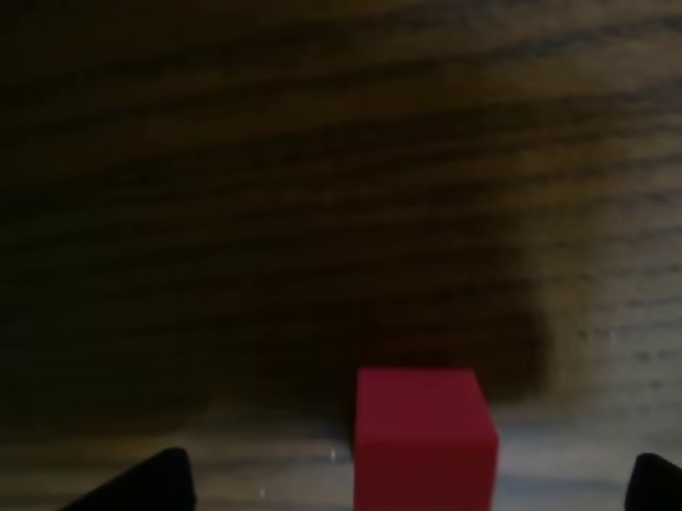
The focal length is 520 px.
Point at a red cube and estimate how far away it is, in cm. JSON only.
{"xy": [426, 432], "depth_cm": 9.3}
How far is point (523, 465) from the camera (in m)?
0.13
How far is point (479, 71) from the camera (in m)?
0.10
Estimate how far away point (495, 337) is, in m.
0.12
